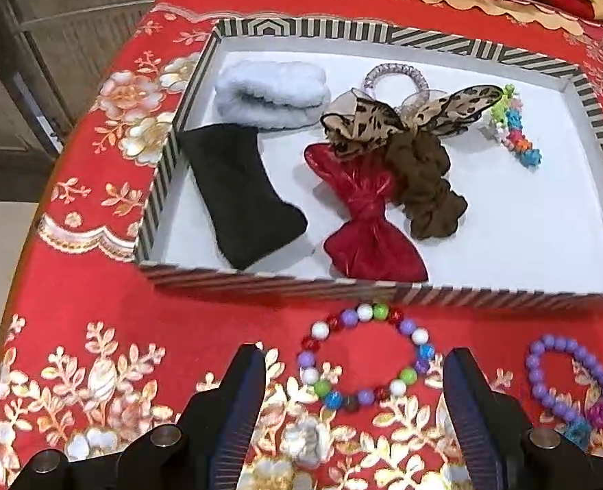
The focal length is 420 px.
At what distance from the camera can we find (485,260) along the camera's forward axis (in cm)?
25.3

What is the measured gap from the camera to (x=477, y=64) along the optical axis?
1.069 feet

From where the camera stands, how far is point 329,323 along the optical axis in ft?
0.76

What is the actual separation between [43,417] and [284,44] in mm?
338

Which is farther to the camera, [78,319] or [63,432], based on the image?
[78,319]

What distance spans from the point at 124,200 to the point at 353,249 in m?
0.17

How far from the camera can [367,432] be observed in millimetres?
212

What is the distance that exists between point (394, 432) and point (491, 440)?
0.15 meters

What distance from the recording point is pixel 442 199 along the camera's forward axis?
0.839 feet

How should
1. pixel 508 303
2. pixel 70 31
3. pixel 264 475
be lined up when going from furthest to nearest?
pixel 70 31 > pixel 508 303 > pixel 264 475

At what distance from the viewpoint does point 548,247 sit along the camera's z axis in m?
0.26

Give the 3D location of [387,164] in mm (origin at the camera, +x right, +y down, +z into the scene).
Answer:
(55, -52, 265)

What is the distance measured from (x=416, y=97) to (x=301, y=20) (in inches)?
4.57

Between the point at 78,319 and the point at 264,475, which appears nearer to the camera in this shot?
the point at 264,475

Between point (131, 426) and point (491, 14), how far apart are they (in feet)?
1.68

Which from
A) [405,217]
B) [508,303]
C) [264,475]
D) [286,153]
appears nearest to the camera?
[264,475]

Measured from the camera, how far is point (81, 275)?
253 mm

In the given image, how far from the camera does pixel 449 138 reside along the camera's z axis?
0.30m

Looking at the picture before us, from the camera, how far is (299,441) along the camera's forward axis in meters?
0.21

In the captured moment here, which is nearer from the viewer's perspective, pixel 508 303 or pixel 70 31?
pixel 508 303

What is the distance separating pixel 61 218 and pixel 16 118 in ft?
3.72

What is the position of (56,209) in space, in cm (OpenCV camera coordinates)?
(-17.6, -2.6, 26.5)

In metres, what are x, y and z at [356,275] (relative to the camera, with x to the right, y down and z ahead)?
(0.031, 0.017, 0.235)
